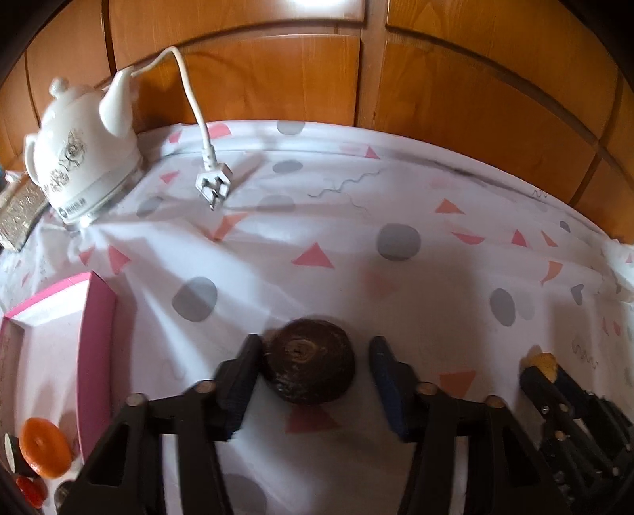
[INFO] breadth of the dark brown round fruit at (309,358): 1.6 inches
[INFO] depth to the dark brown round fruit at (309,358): 4.0 inches
